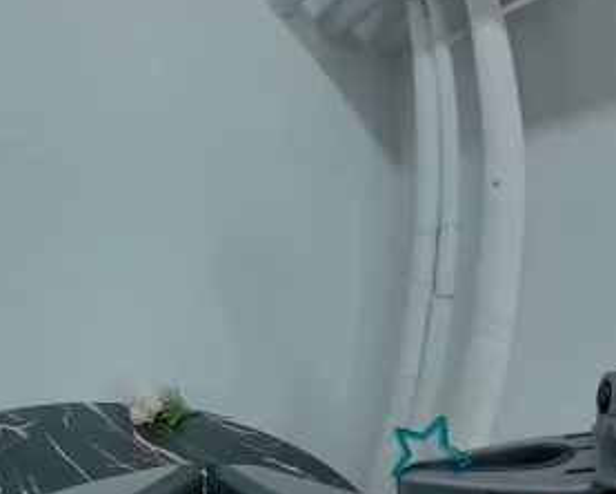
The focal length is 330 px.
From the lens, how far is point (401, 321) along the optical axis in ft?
4.37

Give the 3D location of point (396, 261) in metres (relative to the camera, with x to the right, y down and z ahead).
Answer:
(0.344, 0.051, 1.346)

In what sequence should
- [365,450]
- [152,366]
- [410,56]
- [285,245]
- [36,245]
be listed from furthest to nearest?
[410,56], [365,450], [285,245], [152,366], [36,245]

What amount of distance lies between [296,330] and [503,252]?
0.62 meters

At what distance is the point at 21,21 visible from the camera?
2.206ft

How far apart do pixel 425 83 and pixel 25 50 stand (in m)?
1.14

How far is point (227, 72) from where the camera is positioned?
1.02 m

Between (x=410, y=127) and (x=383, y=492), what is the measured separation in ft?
4.25

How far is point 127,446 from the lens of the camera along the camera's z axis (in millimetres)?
528

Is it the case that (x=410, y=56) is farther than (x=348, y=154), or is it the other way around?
(x=410, y=56)

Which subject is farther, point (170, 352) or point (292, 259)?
point (292, 259)

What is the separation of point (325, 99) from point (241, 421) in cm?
113.3

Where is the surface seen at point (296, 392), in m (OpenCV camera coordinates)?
(-0.020, 0.471, 1.043)

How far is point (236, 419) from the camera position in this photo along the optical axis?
0.92 metres

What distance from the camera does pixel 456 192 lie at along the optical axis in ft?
2.87

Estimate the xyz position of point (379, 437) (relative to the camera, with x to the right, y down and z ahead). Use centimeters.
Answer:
(32.0, 74.3, 125.6)

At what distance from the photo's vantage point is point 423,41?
1020 mm

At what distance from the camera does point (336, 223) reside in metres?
1.19

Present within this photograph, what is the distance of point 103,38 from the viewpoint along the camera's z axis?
2.642 ft

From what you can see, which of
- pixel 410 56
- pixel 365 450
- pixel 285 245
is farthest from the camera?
pixel 410 56

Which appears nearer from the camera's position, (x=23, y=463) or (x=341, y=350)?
(x=23, y=463)

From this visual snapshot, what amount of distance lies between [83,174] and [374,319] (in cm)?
107.1

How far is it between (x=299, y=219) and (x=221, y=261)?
30.0cm
